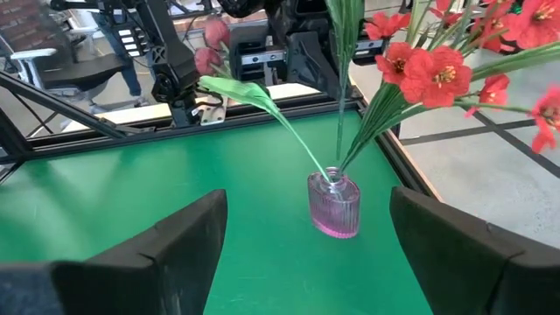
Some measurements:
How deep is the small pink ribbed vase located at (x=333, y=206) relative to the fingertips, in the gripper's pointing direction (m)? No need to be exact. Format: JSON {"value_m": 0.19}
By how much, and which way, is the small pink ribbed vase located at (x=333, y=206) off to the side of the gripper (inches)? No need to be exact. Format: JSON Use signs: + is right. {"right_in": 2}
